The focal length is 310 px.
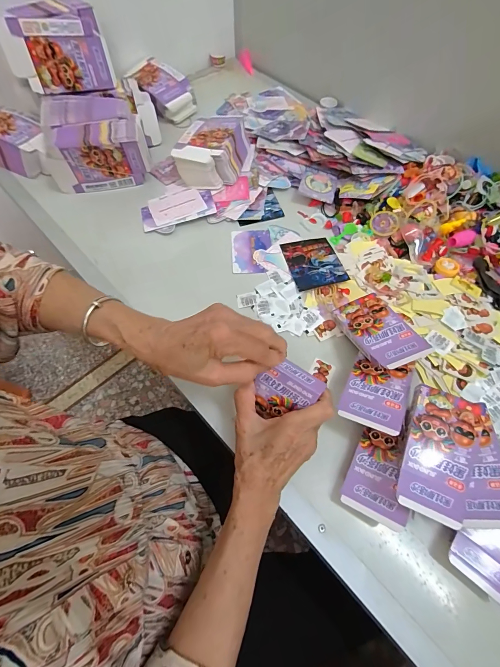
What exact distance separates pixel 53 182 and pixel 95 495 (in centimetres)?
55.5

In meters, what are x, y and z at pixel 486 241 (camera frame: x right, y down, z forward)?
(0.376, -0.146, 0.480)

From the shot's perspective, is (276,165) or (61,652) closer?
(61,652)

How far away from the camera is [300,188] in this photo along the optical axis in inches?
21.37

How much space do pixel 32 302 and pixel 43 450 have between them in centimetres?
14.5

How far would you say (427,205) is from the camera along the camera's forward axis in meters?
0.496

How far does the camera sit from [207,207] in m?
0.523

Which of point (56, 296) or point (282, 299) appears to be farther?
point (282, 299)

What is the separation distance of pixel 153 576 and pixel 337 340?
1.080 feet

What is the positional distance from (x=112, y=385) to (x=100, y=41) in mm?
864

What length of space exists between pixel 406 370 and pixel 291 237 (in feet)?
0.909

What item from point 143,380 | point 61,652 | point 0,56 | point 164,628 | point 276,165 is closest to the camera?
point 61,652

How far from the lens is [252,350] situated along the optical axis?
0.910 ft

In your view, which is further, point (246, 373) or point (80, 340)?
point (80, 340)

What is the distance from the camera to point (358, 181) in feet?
1.767

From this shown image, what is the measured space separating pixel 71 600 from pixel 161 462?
17.5 centimetres

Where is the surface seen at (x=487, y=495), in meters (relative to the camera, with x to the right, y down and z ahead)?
(0.233, 0.158, 0.294)

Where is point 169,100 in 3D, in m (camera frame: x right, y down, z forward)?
(-0.156, -0.456, 0.622)

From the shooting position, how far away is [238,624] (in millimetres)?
269

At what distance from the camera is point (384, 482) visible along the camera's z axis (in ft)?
1.032

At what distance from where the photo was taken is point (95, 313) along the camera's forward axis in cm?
30.1

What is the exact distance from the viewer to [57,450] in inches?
9.38

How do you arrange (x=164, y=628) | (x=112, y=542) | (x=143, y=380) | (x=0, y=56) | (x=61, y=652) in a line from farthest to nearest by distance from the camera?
(x=143, y=380) → (x=0, y=56) → (x=164, y=628) → (x=112, y=542) → (x=61, y=652)
